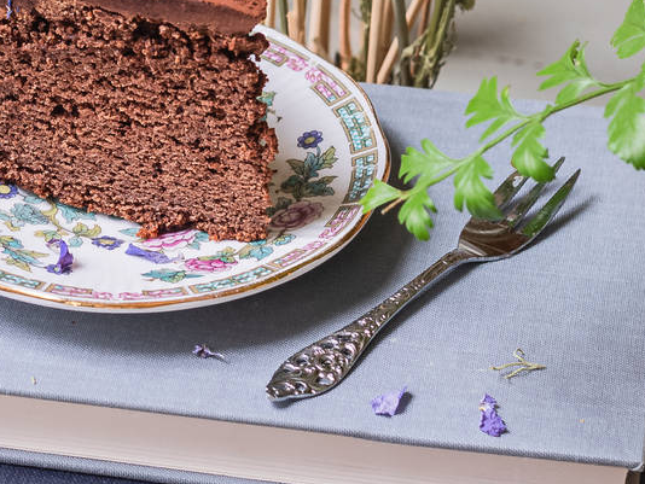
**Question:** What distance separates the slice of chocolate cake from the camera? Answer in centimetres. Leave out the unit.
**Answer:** 80.1

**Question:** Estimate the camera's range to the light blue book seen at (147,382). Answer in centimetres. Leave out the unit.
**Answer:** 75.3

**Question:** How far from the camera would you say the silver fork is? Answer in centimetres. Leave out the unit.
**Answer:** 79.3

